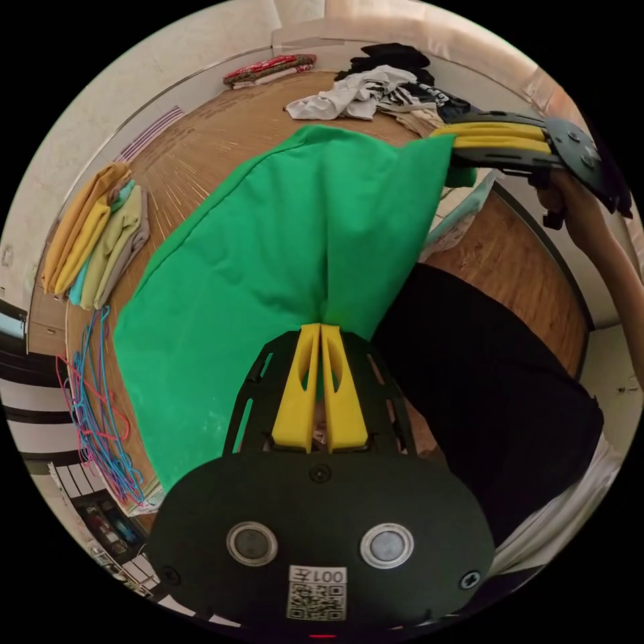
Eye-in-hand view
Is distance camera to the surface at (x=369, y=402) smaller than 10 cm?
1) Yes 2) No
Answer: 1)
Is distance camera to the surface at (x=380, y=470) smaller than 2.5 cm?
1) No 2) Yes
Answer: 1)
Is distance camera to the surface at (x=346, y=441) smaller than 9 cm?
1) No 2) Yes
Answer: 2)
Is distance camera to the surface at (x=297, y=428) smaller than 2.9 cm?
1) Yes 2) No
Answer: 2)
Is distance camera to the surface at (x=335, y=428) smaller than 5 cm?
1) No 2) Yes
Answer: 1)
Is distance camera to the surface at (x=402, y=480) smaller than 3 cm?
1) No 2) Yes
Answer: 1)
